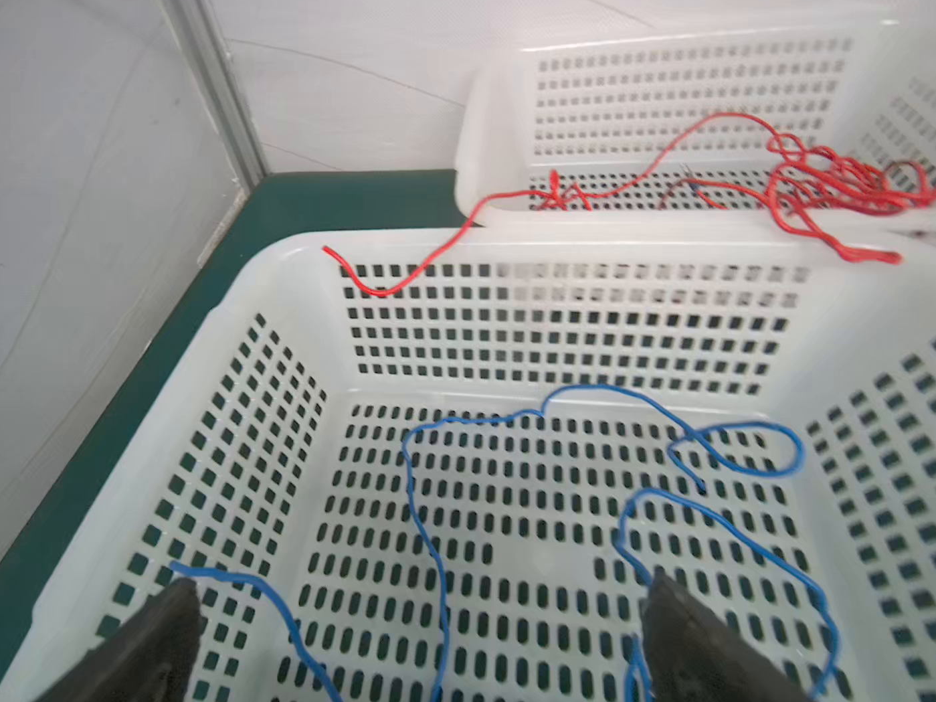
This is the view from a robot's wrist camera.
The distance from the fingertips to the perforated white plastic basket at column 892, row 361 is 0.249 m.
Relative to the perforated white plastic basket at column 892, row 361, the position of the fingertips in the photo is lower.
